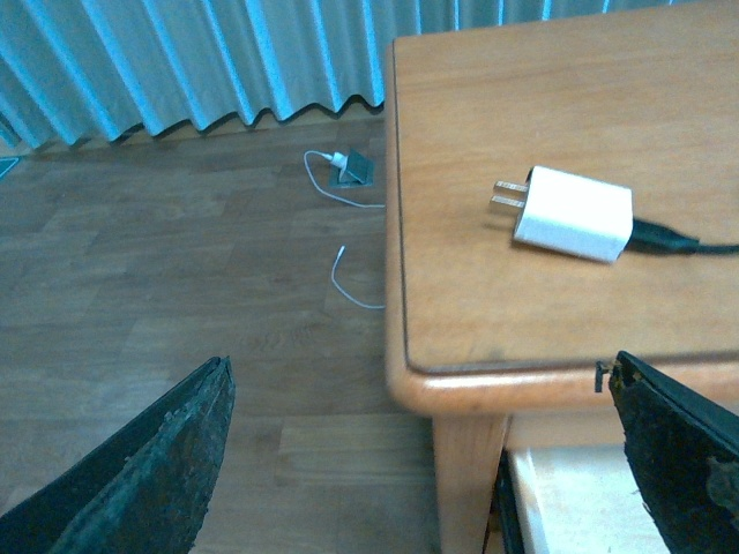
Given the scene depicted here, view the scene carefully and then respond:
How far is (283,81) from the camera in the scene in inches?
56.71

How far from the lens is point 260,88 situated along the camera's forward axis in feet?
4.78

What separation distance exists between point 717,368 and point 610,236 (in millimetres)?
69

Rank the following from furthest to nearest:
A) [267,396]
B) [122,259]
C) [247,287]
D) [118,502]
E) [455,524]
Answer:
1. [122,259]
2. [247,287]
3. [267,396]
4. [455,524]
5. [118,502]

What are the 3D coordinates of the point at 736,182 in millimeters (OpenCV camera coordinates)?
(202, -55, 251)

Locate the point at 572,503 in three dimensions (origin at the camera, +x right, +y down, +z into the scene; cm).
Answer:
(14.4, 15.7, 32.4)

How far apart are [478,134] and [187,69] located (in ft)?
4.51

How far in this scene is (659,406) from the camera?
83 mm

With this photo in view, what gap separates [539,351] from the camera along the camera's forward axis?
0.19 m

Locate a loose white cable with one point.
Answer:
(310,174)

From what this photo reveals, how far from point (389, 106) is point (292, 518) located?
566mm

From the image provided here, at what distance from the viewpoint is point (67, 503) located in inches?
2.38

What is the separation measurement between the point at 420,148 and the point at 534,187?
114 millimetres

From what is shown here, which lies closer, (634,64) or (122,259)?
(634,64)

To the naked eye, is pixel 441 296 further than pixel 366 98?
No

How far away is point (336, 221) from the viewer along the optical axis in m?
1.12

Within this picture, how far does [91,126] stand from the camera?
1.57m

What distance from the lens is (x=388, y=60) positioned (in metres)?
0.45
